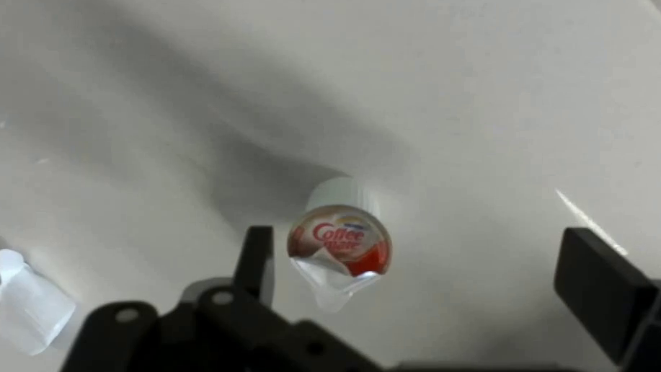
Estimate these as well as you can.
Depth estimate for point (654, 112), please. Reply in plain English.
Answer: Point (654, 112) appears at a camera distance of 18.4 cm.
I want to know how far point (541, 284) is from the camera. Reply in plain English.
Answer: The estimated depth of point (541, 284) from the camera is 22.0 cm.
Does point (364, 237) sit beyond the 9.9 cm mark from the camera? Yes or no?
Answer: yes
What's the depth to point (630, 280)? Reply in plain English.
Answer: In camera coordinates, point (630, 280) has a depth of 12.7 cm.
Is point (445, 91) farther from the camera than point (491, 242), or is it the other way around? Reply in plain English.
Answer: Measured from the camera, the farther of point (445, 91) and point (491, 242) is point (491, 242).
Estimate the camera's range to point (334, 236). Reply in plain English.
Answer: Seen from the camera, point (334, 236) lies at a depth of 17.6 cm.
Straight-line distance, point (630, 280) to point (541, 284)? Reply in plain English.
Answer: Taking depth into account, point (630, 280) and point (541, 284) are 9.5 cm apart.
